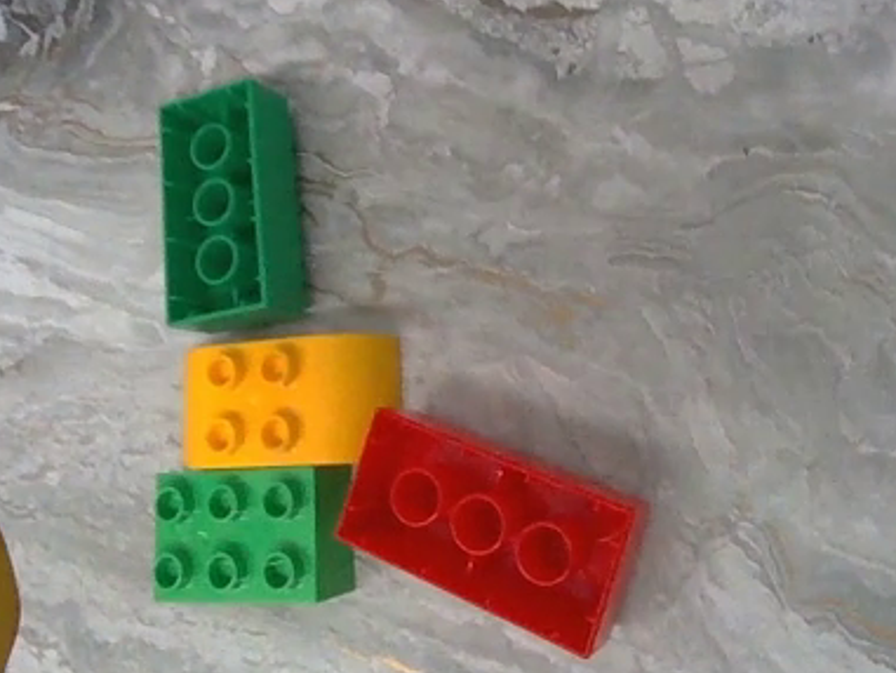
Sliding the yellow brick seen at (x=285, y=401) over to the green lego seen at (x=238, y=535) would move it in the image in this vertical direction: down.
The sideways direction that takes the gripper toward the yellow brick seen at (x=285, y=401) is left.
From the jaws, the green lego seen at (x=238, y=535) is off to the left as seen in the photo.
